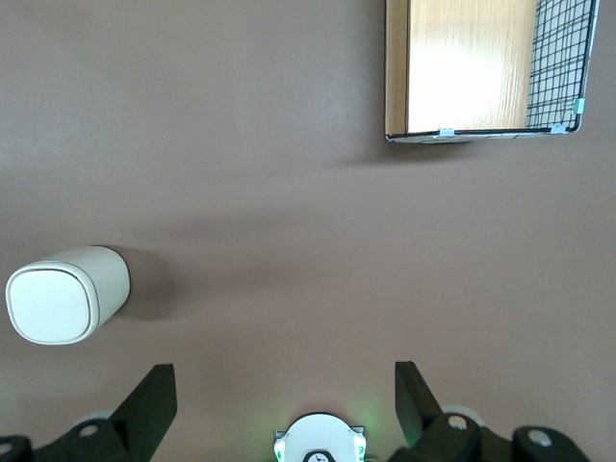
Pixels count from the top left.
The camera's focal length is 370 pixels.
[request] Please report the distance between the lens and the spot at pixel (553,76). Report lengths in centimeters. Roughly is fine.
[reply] 44 cm
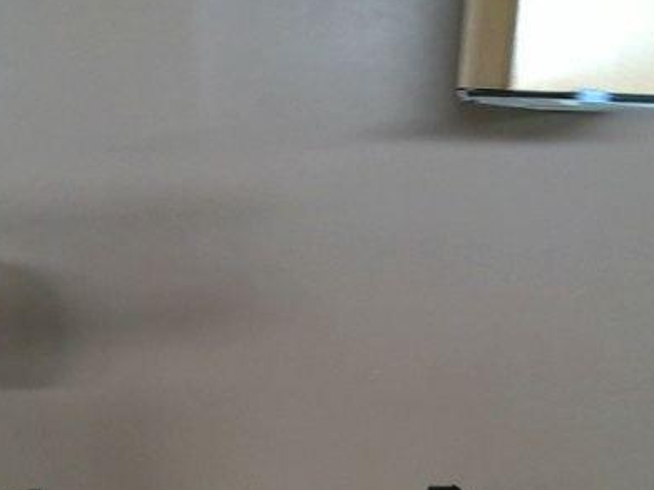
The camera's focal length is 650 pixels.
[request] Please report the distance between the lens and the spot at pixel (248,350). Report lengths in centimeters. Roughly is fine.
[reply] 68 cm
